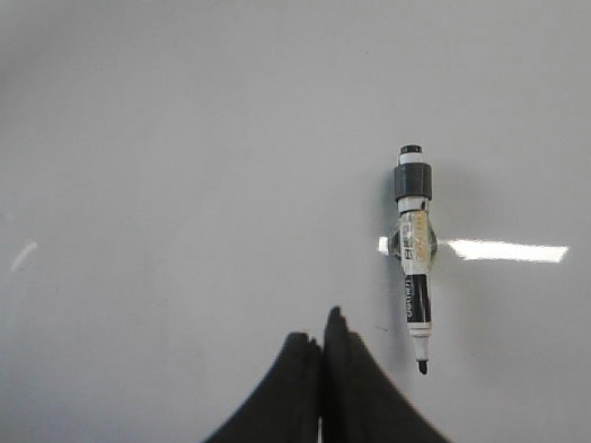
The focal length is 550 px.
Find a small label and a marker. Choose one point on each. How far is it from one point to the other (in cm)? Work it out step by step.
Small label: at (416, 282), depth ≈ 33.0 cm
Marker: at (413, 239), depth ≈ 33.4 cm
Gap across the image ≈ 2.6 cm
Depth gap = 33.4 - 33.0 = 0.4 cm
Straight-line distance = √(gap across the image² + depth gap²) = √(2.6² + 0.4²) = 2.6 cm
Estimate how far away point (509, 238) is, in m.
0.35
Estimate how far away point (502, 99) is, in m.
0.36
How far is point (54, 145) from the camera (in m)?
0.36
